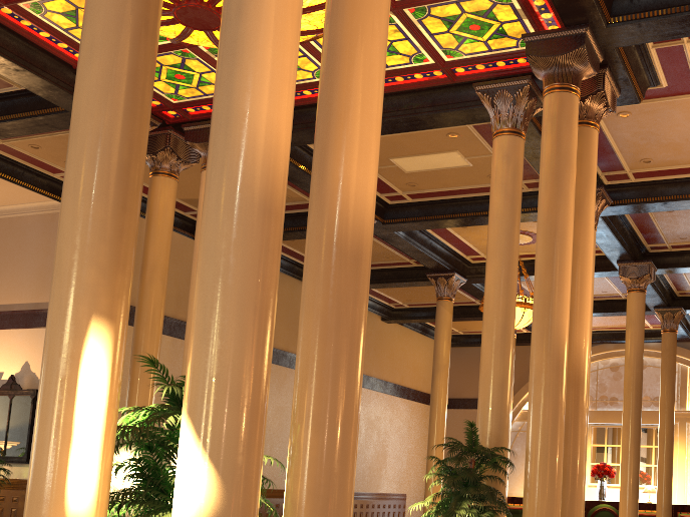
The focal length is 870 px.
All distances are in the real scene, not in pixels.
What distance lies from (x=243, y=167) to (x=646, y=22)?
574cm

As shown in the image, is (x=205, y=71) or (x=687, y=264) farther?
(x=687, y=264)

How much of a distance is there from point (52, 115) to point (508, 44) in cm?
588

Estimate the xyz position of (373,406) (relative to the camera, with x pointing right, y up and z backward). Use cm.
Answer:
(79, -386, -2277)

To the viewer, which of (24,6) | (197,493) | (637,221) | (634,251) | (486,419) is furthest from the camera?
(634,251)

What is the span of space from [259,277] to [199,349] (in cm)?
39

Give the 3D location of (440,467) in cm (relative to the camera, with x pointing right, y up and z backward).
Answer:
(96, -206, -843)

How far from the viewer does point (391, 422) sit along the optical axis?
23.6 meters

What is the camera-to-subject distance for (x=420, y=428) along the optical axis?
82.7 feet

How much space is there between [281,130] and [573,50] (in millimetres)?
5253

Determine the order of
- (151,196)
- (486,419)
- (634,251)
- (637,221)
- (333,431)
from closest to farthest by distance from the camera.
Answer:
(333,431)
(486,419)
(151,196)
(637,221)
(634,251)

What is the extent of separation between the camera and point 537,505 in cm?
754

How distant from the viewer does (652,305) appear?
19.2 m

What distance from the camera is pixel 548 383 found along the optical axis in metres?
7.81

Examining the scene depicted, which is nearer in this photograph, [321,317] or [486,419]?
[321,317]

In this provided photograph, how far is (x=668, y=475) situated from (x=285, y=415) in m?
8.70

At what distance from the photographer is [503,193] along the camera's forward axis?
946 cm

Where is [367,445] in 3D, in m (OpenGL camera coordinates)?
(0.62, -4.82, -22.35)

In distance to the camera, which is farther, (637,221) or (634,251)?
(634,251)

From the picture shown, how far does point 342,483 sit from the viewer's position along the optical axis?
4291mm

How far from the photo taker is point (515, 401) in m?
25.3

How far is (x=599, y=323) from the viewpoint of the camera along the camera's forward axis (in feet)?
75.8

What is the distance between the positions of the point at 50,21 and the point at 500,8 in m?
4.78
